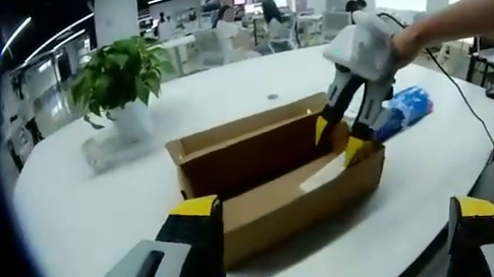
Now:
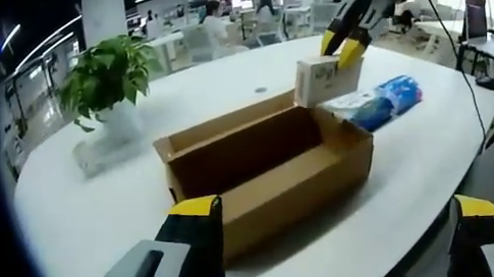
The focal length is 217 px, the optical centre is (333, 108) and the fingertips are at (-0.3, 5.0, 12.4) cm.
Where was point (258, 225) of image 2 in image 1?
[267, 230]
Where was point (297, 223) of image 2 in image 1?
[306, 229]
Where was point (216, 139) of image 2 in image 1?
[229, 143]
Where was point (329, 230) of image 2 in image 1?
[337, 237]
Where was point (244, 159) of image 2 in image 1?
[257, 164]
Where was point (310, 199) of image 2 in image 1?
[320, 206]
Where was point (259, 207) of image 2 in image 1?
[270, 212]
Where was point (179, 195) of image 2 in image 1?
[190, 197]
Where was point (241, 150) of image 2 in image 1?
[254, 155]
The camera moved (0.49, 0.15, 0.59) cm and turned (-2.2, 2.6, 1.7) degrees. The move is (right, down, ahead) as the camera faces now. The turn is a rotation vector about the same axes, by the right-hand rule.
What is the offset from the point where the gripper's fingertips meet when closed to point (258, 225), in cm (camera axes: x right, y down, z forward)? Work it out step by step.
In image 1: (267, 230)
Lens distortion: too large to triangulate
Depth ≈ 21.9 cm
Right of the camera ≈ -8.8 cm
Down from the camera ≈ 13.8 cm
Offset = (right, down, depth) − fingertips = (-8.8, 13.8, 21.9) − (-0.3, 5.0, 12.4) = (-8.5, 8.8, 9.5) cm
Between the fingers? no
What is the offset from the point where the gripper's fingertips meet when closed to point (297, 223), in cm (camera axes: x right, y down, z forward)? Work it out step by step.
In image 1: (306, 229)
Lens distortion: too large to triangulate
Depth ≈ 26.9 cm
Right of the camera ≈ -5.0 cm
Down from the camera ≈ 16.0 cm
Offset = (right, down, depth) − fingertips = (-5.0, 16.0, 26.9) − (-0.3, 5.0, 12.4) = (-4.7, 11.0, 14.5) cm
Between the fingers? no
